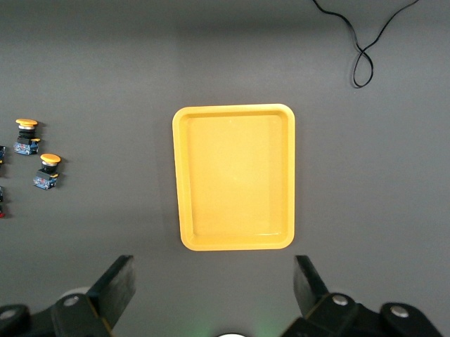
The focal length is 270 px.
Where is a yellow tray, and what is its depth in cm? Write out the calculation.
Location: (235, 175)
Edges: (233, 105), (237, 250)
Apparent span = √((237 - 233)² + (250 - 105)²) = 145 px
Physical span ≈ 33.6 cm
Depth = focal length · physical span / apparent span = 270 · 33.6 / 145 = 62.6 cm
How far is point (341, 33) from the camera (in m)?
0.575
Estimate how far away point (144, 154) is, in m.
0.635
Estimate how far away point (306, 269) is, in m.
0.129
